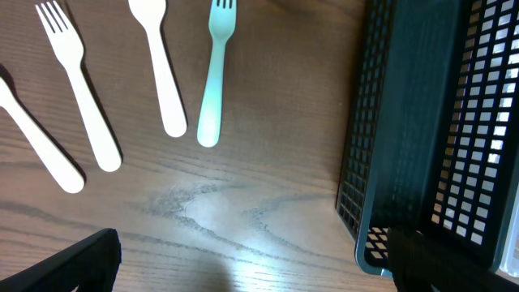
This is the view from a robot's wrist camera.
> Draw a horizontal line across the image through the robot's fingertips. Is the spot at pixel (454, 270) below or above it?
Below.
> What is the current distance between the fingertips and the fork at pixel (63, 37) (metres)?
~0.274 meters.
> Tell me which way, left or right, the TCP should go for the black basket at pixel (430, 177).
Right.
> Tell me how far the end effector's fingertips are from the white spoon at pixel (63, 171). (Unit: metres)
~0.257 meters.
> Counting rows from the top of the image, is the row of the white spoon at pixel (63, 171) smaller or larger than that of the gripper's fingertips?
Smaller.
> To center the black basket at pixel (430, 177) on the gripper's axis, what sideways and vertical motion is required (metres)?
Right: 0.189 meters, then down: 0.088 meters.
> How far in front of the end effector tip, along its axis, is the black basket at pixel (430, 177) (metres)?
~0.178 meters.
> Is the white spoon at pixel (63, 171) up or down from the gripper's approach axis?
Down.
